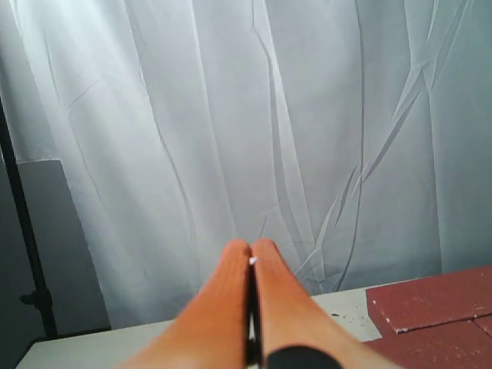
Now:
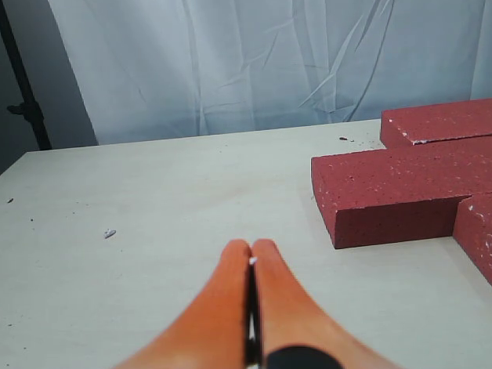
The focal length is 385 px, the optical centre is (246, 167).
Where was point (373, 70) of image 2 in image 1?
[353, 241]
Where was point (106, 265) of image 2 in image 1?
out of view
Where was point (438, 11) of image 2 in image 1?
[399, 192]
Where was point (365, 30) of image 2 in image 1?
[341, 210]
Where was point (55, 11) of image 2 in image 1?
[74, 211]
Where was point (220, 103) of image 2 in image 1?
hidden
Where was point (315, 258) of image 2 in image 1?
out of view
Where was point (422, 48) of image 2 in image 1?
[392, 222]
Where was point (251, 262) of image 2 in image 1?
on the gripper
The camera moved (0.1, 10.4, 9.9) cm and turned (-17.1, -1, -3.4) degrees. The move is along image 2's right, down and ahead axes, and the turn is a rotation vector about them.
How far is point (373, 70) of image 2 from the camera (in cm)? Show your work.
Same point in image 1: (353, 241)
Lens distortion: small
With the camera's turn undone = (353, 241) rotated by (17.1, 1, 3.4) degrees = (358, 132)
Disparity in y = 132 - 70 = 62 px
Pixels from centre = 132 - 167 = -35 px
Depth = (focal length · move down - pixels from centre · move ahead) / disparity = (385 · 10.4 - (-35) · 9.9) / 62 = (4004 - (-346.5)) / 62 = 4350.5 / 62 = 70.2 cm
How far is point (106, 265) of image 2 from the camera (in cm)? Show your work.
Same point in image 1: out of view, so can't triangulate
Depth by eye ≈ 41.4 cm
